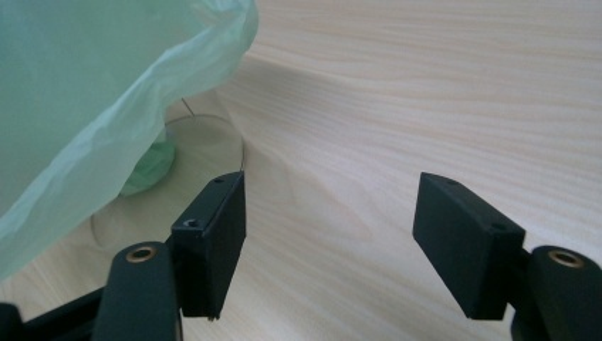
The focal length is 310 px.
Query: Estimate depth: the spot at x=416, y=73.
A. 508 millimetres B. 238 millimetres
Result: B.
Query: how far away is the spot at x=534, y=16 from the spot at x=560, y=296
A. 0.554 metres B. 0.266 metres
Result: B.
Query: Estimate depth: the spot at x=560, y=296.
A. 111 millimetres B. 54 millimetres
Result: B.
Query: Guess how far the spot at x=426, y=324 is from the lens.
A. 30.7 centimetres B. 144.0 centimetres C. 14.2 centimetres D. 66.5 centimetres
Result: C.
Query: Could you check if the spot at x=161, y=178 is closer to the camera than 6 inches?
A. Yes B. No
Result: B.
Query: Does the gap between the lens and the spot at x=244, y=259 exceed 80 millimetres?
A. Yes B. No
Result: A.
